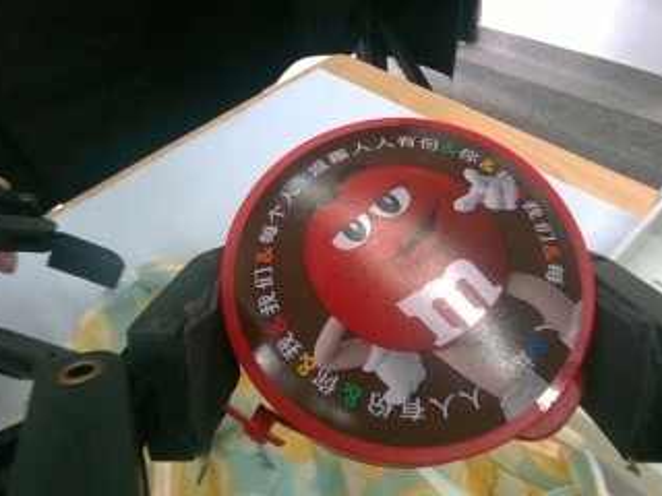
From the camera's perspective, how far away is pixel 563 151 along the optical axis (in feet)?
1.366

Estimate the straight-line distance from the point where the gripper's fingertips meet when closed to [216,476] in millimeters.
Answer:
204

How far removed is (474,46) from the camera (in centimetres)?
174.6

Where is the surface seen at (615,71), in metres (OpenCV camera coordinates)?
(0.946, -0.589, 1.430)

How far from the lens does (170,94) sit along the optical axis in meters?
1.238

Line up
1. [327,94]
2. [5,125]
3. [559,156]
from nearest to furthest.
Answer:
[559,156], [327,94], [5,125]

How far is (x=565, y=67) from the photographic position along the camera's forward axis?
1.541 m

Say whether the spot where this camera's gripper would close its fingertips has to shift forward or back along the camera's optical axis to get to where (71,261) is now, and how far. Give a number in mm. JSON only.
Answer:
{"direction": "forward", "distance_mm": 157}

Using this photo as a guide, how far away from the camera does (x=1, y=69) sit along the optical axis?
0.979 metres

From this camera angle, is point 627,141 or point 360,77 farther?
point 627,141

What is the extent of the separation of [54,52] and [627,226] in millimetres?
1157

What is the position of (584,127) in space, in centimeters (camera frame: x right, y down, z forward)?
(80.3, -38.4, 137.3)

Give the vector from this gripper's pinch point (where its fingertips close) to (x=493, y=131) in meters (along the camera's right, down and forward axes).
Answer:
(0.151, -0.126, 0.340)

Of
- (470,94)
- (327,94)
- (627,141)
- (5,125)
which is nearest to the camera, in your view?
(327,94)

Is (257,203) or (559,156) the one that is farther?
(559,156)

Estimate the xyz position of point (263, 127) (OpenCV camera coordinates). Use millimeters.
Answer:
(-71, -129, 485)

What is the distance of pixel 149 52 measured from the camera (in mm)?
1137

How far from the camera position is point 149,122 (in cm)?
125.2

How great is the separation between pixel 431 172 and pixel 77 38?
1.192 metres

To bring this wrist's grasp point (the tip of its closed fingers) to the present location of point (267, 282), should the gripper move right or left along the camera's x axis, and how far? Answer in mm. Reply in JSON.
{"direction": "left", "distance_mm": 26}

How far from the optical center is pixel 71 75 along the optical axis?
1.065 metres

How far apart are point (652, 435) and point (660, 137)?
1.601 meters

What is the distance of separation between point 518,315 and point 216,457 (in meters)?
0.236

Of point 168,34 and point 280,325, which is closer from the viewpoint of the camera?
point 280,325

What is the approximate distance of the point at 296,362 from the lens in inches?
2.89

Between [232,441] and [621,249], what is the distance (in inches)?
10.61

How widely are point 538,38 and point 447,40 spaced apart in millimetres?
554
